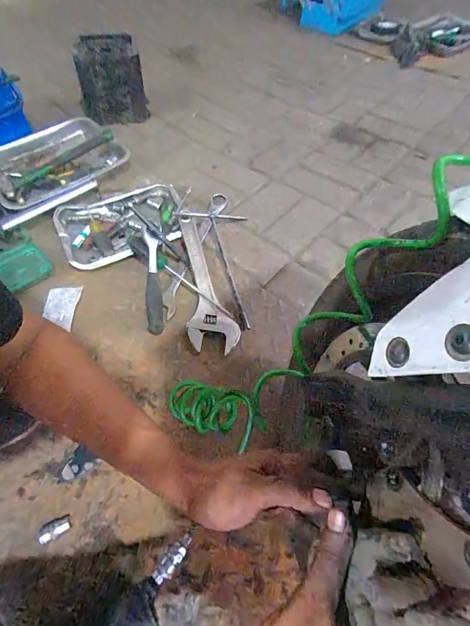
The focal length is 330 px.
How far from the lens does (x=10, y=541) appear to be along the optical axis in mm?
457

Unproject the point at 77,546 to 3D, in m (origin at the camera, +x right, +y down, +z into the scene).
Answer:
(-0.218, 0.319, 0.465)

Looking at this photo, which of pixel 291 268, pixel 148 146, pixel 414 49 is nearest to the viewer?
pixel 291 268

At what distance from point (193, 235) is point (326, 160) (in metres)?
0.582

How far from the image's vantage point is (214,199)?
83.5 centimetres

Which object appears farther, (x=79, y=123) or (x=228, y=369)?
(x=79, y=123)

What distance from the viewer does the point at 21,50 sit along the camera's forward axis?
35.85 inches

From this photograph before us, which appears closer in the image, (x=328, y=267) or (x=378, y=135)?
(x=328, y=267)

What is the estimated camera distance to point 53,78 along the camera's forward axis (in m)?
0.931

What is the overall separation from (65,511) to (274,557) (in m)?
0.301

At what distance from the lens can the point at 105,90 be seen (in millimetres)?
912

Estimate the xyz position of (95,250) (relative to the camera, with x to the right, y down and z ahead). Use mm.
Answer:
(-314, -142, 708)

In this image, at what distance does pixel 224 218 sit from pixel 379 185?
19.02 inches

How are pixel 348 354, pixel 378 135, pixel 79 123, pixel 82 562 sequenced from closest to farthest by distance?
pixel 348 354, pixel 82 562, pixel 79 123, pixel 378 135

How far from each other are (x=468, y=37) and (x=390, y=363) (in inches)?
90.93

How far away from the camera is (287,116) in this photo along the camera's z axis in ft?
3.488

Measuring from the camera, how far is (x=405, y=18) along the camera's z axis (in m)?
1.784

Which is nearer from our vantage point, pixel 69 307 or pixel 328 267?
pixel 69 307

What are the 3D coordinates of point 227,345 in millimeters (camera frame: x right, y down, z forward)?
(-17, 59, 630)

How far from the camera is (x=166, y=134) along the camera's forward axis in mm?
957

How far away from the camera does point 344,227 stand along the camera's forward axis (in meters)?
0.813

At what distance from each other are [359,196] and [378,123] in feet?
1.486

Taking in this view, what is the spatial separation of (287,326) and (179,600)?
45.1cm
